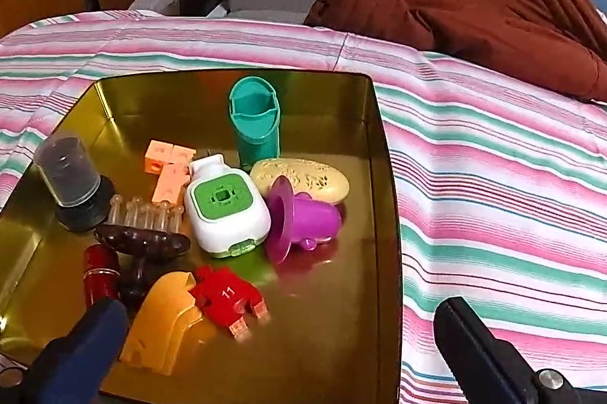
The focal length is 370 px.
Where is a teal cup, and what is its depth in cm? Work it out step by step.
Position in the image: (255, 121)
Edge pixels: (233, 127), (280, 116)
Span in pixels = sqrt((280 - 233)^2 + (127 - 116)^2) = 48 px
Physical span ≈ 3.5 cm
Distance from the camera = focal length * physical span / span in pixels = 370 * 3.5 / 48 = 27.0 cm
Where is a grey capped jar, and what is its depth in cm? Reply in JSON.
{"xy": [69, 178], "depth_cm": 23.9}
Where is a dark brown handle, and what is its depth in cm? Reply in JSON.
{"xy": [141, 241], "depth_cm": 20.0}
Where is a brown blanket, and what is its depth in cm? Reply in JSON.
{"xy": [481, 22], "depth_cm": 40.9}
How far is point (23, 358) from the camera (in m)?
0.192
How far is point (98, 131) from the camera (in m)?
0.346
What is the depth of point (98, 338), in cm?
8.3
